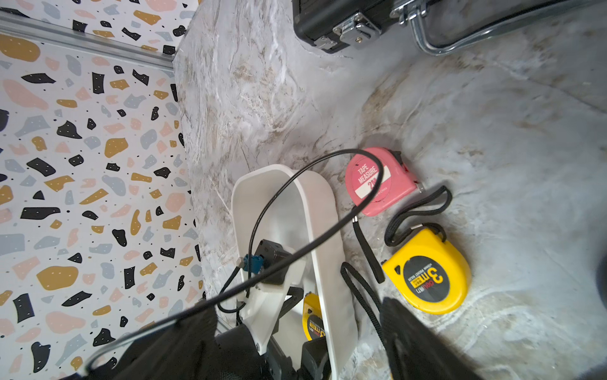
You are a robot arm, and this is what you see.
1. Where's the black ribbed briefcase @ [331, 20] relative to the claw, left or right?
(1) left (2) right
2
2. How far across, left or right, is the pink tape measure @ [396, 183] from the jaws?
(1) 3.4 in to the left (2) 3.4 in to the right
2
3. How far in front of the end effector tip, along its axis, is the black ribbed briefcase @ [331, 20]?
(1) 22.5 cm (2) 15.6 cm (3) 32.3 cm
2
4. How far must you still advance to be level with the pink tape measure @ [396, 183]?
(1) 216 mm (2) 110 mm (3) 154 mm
2
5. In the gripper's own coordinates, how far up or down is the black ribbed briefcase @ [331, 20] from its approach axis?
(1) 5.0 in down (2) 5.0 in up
2
